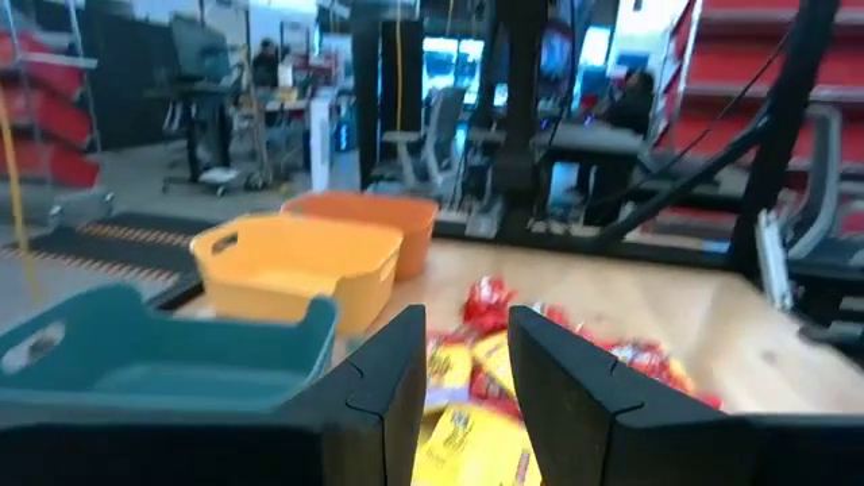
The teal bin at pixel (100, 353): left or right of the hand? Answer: left
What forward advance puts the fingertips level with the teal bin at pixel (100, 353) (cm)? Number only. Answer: 20.7
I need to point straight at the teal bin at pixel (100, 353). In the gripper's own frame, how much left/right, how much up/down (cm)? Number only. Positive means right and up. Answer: -28.6, -14.7
